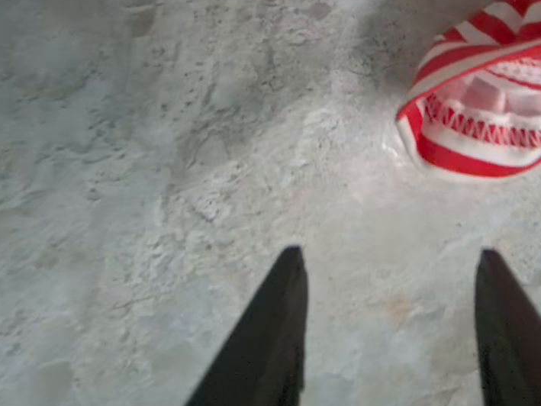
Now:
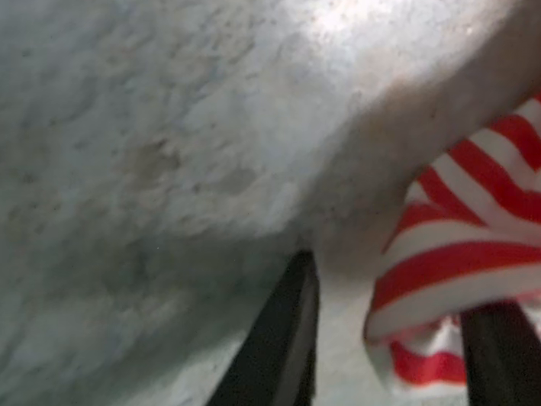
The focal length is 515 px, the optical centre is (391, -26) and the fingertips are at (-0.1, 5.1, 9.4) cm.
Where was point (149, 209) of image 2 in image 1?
[272, 20]
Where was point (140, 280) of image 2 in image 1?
[271, 66]
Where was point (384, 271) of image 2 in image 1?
[416, 72]
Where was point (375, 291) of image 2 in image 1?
[405, 84]
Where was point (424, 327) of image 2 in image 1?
[430, 98]
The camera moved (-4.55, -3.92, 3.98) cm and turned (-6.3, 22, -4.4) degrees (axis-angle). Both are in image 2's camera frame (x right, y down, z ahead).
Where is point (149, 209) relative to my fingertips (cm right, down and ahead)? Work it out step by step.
In image 1: (272, 20)
Lens distortion: small
Corrected for the turn = (272, 20) rotated by (6.3, -22, 4.4) degrees = (29, -54)
Disparity in y = -54 - 209 = -263 px
Pixels from centre = -54 - (-26) = -28 px
Depth = (focal length * move down - pixels from centre * move ahead) / disparity = (515 * (-3.92) - (-28) * 3.98) / (-263) = (-2018.8 - (-111.44)) / (-263) = -1907.36 / (-263) = 7.3 cm
Right of the camera ~ -3.4 cm
Down from the camera ~ 3.1 cm
From the fingertips = (right, down, depth) - fingertips = (-3.4, 3.1, 7.3) - (-0.1, 5.1, 9.4) = (-3.3, -2.0, -2.1) cm
Would the fingertips close on that exact spot? no
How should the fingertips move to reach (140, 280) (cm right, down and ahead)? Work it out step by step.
In image 1: (271, 66)
Lens distortion: small
Corrected for the turn = (271, 66) rotated by (6.3, -22, 4.4) degrees = (26, 0)
Disparity in y = 0 - 280 = -280 px
Pixels from centre = 0 - (-26) = 26 px
Depth = (focal length * move down - pixels from centre * move ahead) / disparity = (515 * (-3.92) - 26 * 3.98) / (-280) = (-2018.8 - 103.48) / (-280) = -2122.28 / (-280) = 7.6 cm
Right of the camera ~ -3.7 cm
Down from the camera ~ 4.2 cm
From the fingertips = (right, down, depth) - fingertips = (-3.7, 4.2, 7.6) - (-0.1, 5.1, 9.4) = (-3.6, -0.9, -1.8) cm
Would the fingertips close on that exact spot? maybe
